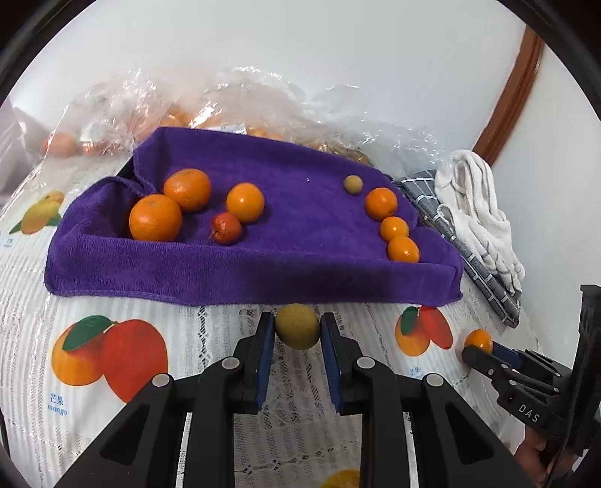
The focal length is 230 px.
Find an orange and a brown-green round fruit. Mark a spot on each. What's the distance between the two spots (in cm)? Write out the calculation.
Orange: pixel (155, 219), depth ≈ 13.0 cm
Brown-green round fruit: pixel (297, 324), depth ≈ 11.0 cm
Difference in the image plane ≈ 11.0 cm
Depth difference = 13.0 − 11.0 = 2.0 cm
Straight-line distance = √(difference in the image plane² + depth difference²) = √(11.0² + 2.0²) = 11.2 cm
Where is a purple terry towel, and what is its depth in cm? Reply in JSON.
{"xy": [278, 266], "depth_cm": 13.5}
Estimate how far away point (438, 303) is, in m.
0.209
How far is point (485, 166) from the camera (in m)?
0.290
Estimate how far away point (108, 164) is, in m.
0.191
